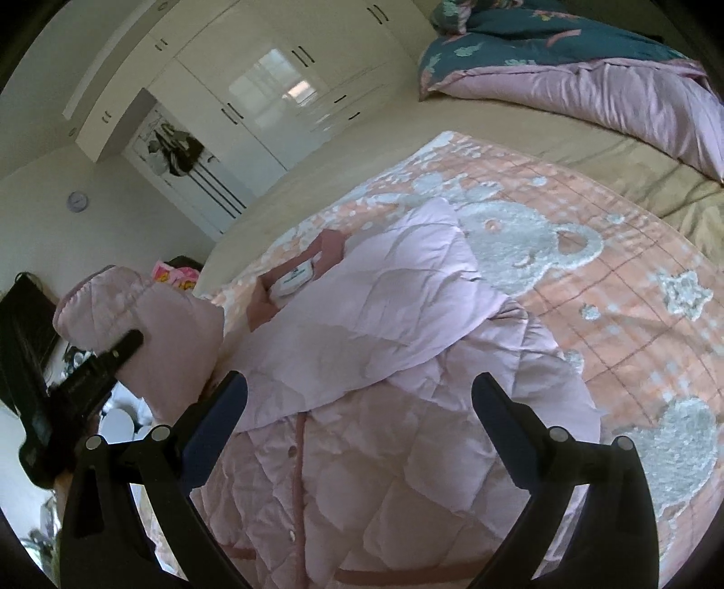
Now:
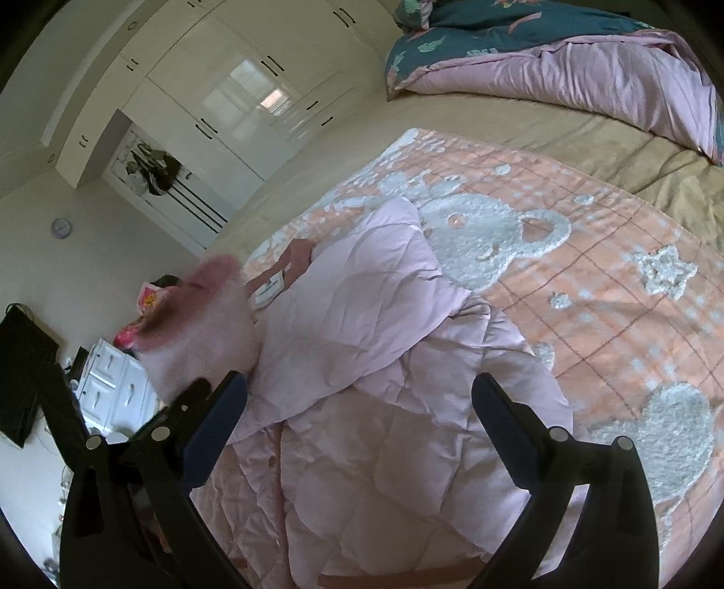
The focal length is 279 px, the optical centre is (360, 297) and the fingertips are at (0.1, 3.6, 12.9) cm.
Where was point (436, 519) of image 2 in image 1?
[466, 515]
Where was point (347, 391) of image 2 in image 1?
[380, 385]
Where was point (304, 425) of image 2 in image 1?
[332, 416]
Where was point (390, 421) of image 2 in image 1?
[424, 416]
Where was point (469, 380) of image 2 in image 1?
[509, 380]
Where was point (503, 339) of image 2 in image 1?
[540, 343]
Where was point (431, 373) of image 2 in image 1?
[470, 371]
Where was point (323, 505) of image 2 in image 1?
[347, 498]
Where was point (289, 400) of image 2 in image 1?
[316, 390]
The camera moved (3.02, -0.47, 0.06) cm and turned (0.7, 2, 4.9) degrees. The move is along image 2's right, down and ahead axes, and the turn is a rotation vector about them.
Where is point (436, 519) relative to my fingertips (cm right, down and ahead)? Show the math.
In image 1: (466, 515)
Lens distortion: too large to triangulate
Depth by eye ≈ 13.8 cm
Right of the camera ≈ 5.2 cm
Down from the camera ≈ 15.0 cm
From the fingertips = (right, down, depth) - fingertips = (5.2, 15.0, 13.8) - (0.1, 3.6, 12.9) = (5.1, 11.4, 0.9) cm
If I closed now, would that point be between the fingertips? no
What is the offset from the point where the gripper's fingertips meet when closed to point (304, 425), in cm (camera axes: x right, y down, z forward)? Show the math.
In image 1: (332, 416)
Lens distortion: too large to triangulate
Depth by eye ≈ 26.9 cm
Right of the camera ≈ -5.9 cm
Down from the camera ≈ 13.6 cm
From the fingertips = (right, down, depth) - fingertips = (-5.9, 13.6, 26.9) - (0.1, 3.6, 12.9) = (-6.0, 10.0, 14.0) cm
If I closed now, would that point be between the fingertips? no
